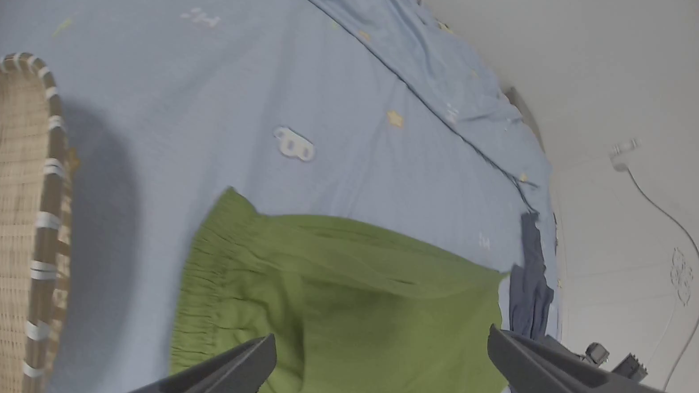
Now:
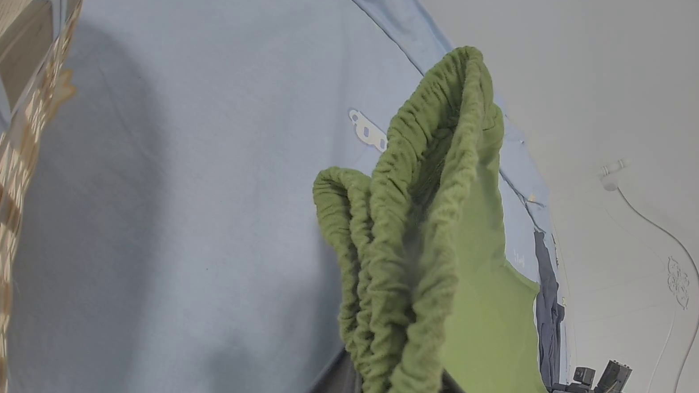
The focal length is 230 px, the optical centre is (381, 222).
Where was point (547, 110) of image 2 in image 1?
[559, 82]
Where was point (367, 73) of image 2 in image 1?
[304, 84]
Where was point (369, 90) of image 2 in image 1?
[303, 102]
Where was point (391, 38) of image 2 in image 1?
[349, 32]
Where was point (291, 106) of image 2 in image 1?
[222, 141]
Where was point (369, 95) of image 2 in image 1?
[301, 107]
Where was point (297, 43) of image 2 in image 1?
[233, 77]
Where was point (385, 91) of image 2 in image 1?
[322, 98]
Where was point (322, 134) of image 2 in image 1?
[246, 158]
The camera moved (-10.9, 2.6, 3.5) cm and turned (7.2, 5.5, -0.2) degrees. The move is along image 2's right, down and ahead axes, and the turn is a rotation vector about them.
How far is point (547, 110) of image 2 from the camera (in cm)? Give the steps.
In image 1: (559, 82)
Lens distortion: too large to triangulate
Depth ≈ 130.7 cm
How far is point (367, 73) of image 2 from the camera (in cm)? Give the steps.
In image 1: (304, 84)
Lens distortion: too large to triangulate
Depth ≈ 23.8 cm
